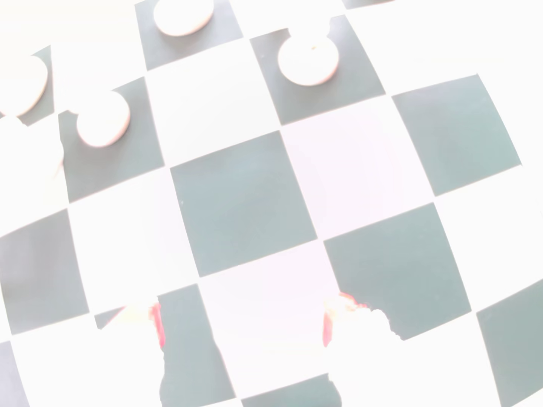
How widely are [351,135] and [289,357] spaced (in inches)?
2.77

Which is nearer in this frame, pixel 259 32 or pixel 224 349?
pixel 224 349

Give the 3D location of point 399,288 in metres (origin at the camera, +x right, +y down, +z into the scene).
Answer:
(0.037, 0.025, 0.130)

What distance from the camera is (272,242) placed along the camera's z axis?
13.7 cm

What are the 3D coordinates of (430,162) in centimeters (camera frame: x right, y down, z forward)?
(5.0, -1.3, 13.9)

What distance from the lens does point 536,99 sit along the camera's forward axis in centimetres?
14.3

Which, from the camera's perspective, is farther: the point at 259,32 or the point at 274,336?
the point at 259,32

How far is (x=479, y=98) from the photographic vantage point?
0.144 m

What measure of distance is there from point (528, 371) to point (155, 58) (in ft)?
0.552

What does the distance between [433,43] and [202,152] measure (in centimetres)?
9.1

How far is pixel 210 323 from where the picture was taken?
131 millimetres

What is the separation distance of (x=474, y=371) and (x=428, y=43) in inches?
4.49

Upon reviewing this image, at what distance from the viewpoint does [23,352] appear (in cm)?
13.2

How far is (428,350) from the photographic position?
12.5cm

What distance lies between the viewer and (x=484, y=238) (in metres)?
0.132

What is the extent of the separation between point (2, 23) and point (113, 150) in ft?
0.368

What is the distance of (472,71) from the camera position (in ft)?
0.484

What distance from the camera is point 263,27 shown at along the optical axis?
0.157m

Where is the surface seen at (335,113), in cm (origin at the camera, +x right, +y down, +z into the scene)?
(2.0, -2.9, 14.6)

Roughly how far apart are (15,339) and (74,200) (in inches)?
2.19
